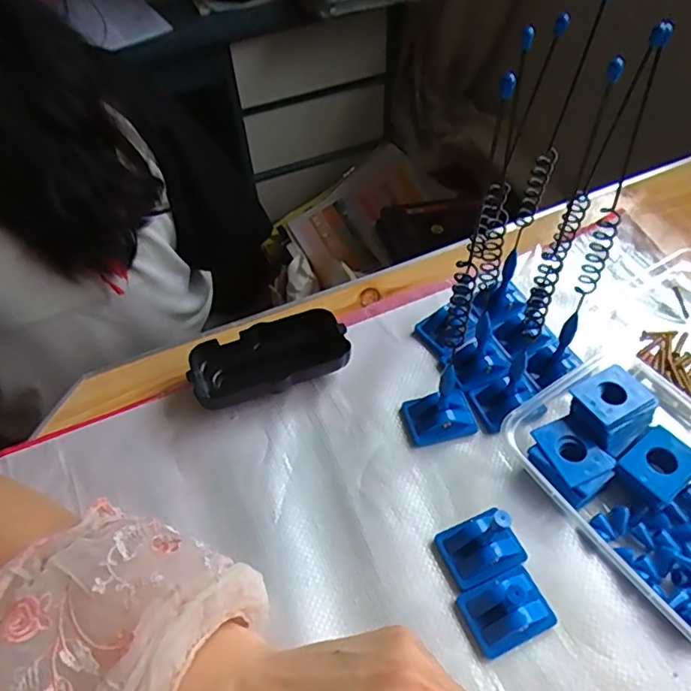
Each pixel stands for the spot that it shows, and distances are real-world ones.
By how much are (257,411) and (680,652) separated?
0.925 ft

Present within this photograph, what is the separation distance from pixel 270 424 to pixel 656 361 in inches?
11.16

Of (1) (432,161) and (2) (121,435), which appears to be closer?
(2) (121,435)

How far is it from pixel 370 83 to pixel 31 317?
82.4 cm

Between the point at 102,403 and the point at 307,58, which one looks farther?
the point at 307,58

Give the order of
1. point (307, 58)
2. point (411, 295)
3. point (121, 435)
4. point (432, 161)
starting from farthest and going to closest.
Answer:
point (432, 161), point (307, 58), point (411, 295), point (121, 435)

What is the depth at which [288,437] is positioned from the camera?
15.07 inches

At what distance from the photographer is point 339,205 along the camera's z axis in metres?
1.216

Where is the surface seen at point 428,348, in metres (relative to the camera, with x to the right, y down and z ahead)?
(0.063, 0.003, 0.430)

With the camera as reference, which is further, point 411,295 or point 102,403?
point 411,295

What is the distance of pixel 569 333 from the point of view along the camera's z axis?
380mm

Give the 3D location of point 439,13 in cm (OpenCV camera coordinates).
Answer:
(17.7, -62.1, 105.7)

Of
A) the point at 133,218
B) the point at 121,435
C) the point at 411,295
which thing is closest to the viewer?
the point at 121,435

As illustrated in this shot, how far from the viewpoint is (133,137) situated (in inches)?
24.13

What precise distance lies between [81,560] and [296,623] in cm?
11.8

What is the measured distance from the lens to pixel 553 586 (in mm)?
317

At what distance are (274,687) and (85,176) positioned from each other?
0.529 meters

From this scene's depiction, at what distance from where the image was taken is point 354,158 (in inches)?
47.97

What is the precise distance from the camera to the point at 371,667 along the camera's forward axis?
22.4 centimetres

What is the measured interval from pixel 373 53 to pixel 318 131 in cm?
18.1

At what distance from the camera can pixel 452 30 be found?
1059 millimetres

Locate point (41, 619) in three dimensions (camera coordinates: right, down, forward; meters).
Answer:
(-0.134, 0.121, 0.249)

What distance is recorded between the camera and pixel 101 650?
0.793 feet
